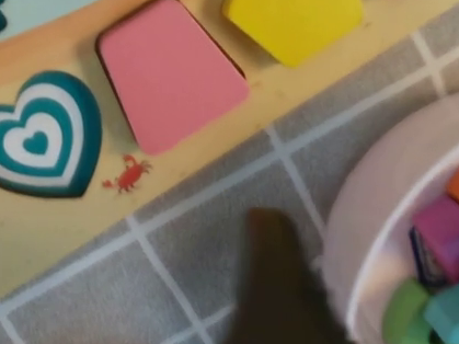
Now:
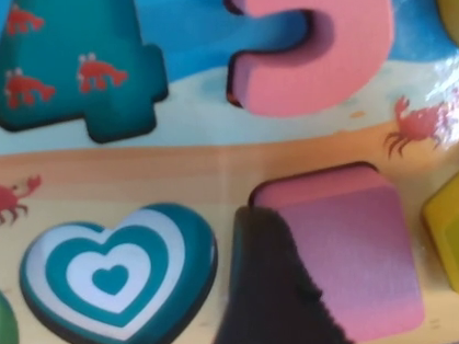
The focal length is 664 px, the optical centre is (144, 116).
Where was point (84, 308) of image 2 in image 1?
[28, 170]
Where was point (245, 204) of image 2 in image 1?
[94, 54]
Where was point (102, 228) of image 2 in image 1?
[12, 108]
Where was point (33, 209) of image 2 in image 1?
out of view
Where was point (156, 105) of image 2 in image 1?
[0, 7]
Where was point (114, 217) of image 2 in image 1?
[12, 95]
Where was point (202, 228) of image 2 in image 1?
[75, 82]
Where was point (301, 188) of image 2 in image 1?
[121, 26]
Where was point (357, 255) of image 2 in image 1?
[176, 56]
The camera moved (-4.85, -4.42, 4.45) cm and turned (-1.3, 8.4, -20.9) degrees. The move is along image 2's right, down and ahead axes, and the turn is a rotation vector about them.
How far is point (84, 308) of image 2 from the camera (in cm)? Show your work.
In image 1: (28, 170)
Lens distortion: small
Without the rotation = (28, 170) rotated by (1.3, -8.4, 20.9) degrees = (-83, 92)
Disparity in y = 92 − 308 = -216 px
Pixels from centre = 92 − 116 = -24 px
Depth = (focal length × move down − pixels from centre × move ahead) / disparity = (664 × (-4.42) − (-24) × 4.45) / (-216) = (-2934.88 − (-106.8)) / (-216) = -2828.08 / (-216) = 13.1 cm
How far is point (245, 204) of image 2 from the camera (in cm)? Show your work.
In image 1: (94, 54)
Lens distortion: small
Without the rotation = (94, 54) rotated by (1.3, -8.4, 20.9) degrees = (25, 6)
Disparity in x = 25 − 245 = -220 px
Pixels from centre = 25 − 144 = -119 px
Depth = (focal length × move right − pixels from centre × move ahead) / disparity = (664 × (-4.85) − (-119) × 4.45) / (-220) = (-3220.4 − (-529.55)) / (-220) = -2690.85 / (-220) = 12.2 cm
